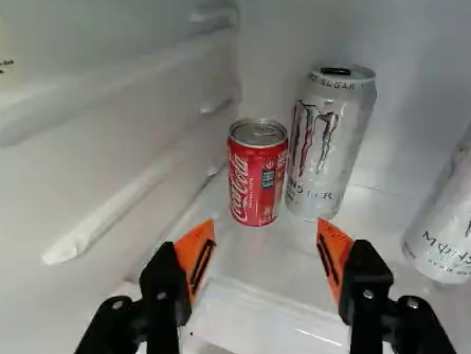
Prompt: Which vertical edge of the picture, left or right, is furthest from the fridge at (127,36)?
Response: right

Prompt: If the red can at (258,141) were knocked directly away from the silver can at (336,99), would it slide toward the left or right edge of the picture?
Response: left

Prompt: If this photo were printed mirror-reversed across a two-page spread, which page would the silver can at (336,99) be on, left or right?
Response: left

